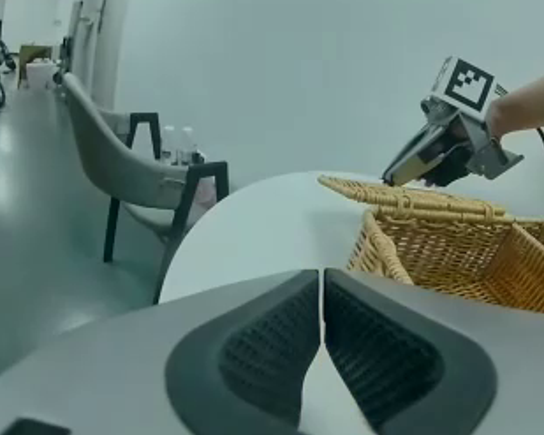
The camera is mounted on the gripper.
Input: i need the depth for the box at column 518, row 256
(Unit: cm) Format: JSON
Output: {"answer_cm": 21.1}
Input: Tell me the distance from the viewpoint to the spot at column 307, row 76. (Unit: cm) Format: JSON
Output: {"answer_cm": 70.3}
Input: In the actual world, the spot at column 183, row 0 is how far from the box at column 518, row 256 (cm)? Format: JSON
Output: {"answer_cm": 152.1}
